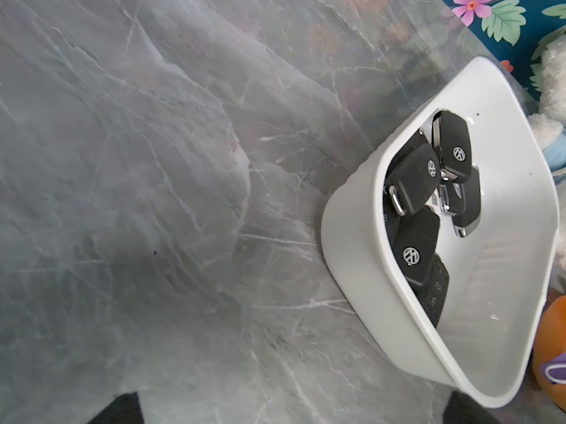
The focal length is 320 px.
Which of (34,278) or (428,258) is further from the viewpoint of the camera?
(428,258)

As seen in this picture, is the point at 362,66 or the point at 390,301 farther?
the point at 362,66

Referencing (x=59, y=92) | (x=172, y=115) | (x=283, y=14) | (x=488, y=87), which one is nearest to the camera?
(x=59, y=92)

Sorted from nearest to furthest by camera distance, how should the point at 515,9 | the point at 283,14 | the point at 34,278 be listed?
the point at 34,278
the point at 283,14
the point at 515,9

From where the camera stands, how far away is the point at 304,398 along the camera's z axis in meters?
0.180

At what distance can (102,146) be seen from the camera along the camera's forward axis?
16.1cm

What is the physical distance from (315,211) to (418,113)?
0.287 ft

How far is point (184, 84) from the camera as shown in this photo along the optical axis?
0.629ft

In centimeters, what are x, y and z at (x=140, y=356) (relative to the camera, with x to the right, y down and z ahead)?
(-6.5, 6.3, 14.6)

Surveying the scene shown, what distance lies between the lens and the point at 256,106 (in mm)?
215

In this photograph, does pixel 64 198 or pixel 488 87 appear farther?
pixel 488 87

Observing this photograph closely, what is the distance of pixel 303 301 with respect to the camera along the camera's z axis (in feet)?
0.644

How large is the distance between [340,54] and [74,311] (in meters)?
0.254

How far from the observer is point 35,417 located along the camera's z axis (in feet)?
0.406

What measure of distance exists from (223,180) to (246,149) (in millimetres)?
26

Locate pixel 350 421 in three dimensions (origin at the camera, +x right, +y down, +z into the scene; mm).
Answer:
(43, 125, 192)

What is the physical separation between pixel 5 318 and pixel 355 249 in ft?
0.513

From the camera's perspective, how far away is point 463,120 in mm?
291

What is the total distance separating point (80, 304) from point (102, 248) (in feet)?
0.080

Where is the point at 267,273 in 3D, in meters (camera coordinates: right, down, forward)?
(-0.009, 0.035, 0.189)

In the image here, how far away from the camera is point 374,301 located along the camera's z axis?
7.14 inches

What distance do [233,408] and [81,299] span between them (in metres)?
0.088

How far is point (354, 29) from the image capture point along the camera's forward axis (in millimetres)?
293
